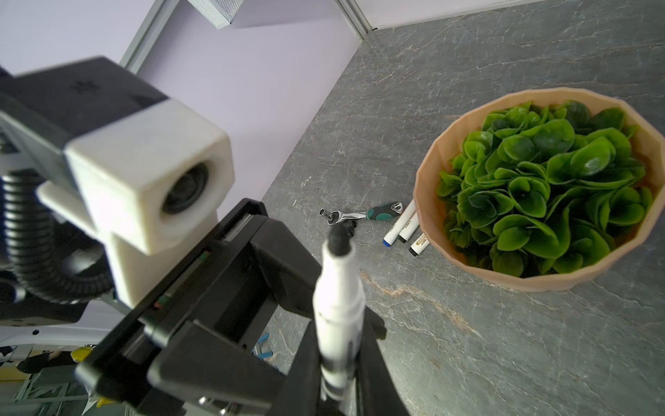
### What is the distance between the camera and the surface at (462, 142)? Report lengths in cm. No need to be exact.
Maybe 22 centimetres.

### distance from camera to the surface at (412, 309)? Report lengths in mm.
Around 290 millimetres.

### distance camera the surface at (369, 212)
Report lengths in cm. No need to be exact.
The surface at (369, 212) sits about 38 centimetres away.

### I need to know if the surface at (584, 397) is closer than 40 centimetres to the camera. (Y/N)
Y

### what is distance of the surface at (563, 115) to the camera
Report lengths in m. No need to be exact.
Maybe 0.15 metres.

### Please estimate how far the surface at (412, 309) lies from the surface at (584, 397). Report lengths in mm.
I'd say 147 millimetres.

